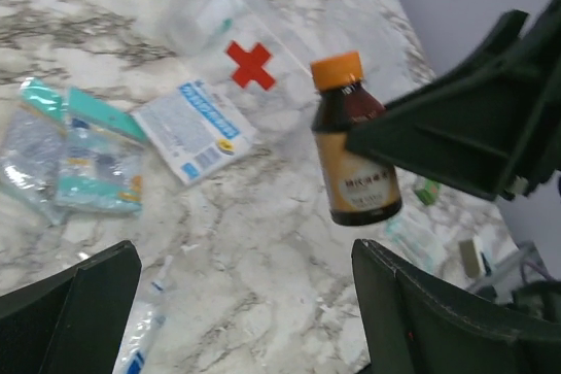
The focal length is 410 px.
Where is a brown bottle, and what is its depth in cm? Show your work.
Position in the image: (361, 187)
Edges: (334, 57), (371, 223)
Size in the image = sqrt((371 - 334)^2 + (223 - 57)^2) = 170 px
Real size: about 9.6 cm
Depth = focal length * real size / size in the image = 410 * 9.6 / 170 = 23.2 cm
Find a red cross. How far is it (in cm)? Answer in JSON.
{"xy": [252, 61], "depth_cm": 38.7}
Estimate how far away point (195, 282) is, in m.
0.350
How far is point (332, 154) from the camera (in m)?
0.230
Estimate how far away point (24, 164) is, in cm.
28.7
